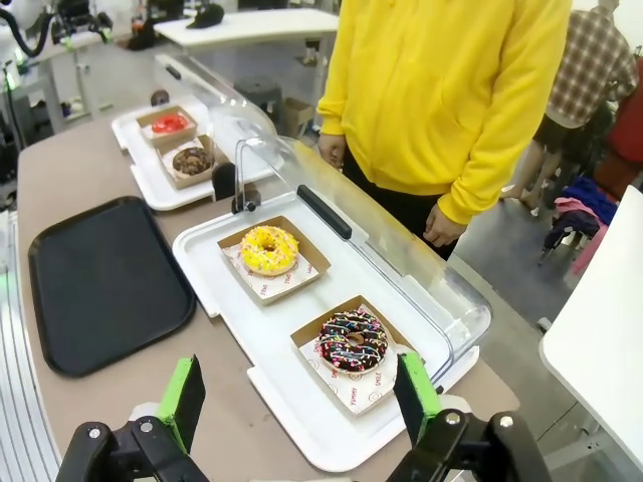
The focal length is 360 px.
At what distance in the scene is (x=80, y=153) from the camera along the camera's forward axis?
0.78 metres

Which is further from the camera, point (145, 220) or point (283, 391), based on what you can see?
point (145, 220)

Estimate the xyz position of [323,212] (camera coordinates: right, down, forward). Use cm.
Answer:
(0.1, -3.9, 39.9)

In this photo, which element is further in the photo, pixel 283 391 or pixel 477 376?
pixel 477 376

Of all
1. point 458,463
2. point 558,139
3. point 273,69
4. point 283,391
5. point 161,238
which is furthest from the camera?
point 273,69

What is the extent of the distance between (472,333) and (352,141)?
63.5cm

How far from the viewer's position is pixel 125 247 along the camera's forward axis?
23.11 inches

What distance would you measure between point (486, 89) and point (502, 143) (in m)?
0.10

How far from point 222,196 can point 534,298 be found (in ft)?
5.19

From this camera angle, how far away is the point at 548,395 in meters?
1.24

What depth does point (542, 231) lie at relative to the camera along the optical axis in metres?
1.96

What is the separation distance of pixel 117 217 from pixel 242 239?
27.5 cm

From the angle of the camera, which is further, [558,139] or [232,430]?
[558,139]

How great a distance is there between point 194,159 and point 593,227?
1.75m

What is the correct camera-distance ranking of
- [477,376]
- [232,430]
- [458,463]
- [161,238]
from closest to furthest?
[458,463]
[232,430]
[477,376]
[161,238]

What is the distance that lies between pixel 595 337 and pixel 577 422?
98.7 centimetres

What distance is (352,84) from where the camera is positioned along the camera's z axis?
75.6cm

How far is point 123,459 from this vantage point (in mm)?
77

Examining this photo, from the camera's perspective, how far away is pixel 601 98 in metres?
1.32

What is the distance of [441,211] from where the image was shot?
2.463 feet

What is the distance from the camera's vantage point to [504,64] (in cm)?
50.3

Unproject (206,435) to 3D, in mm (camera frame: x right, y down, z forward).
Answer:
(-144, 234, 398)

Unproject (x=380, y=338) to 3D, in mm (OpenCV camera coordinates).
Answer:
(78, 122, 474)
